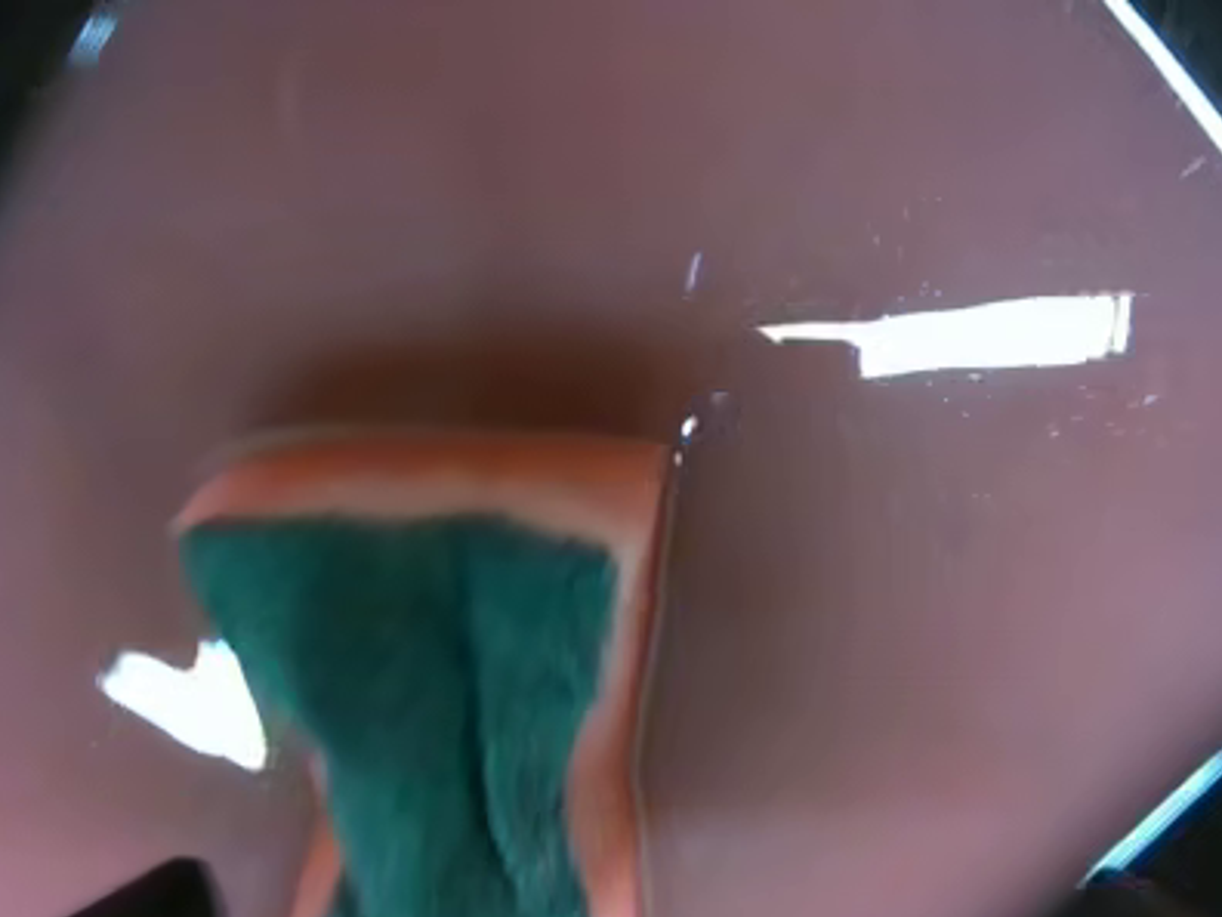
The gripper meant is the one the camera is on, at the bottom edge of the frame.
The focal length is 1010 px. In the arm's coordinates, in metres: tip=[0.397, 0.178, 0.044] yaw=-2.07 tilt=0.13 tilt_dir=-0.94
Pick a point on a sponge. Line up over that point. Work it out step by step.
Sponge: pixel (418, 566)
Where the gripper would land: (627, 784)
Error right in the picture ≈ -0.021 m
Error up in the picture ≈ 0.028 m
Picture right, in the arm's axes = (cos(yaw), sin(yaw)) = (cos(-2.07), sin(-2.07)) = (-0.479, -0.878)
Picture up, in the arm's axes = (-sin(yaw), cos(yaw)) = (0.878, -0.479)
Move = error right * picture right + error up * picture up = -0.021 * (-0.479, -0.878) + 0.028 * (0.878, -0.479) = (0.035, 0.005) m
New position = tip + move = (0.397, 0.178) + (0.035, 0.005) = (0.432, 0.183) m
Length of the move = sqrt(0.035^2 + 0.005^2) = 0.035 m
Lined up already (within 0.02 m)? 0.035 >= 0.02, so no
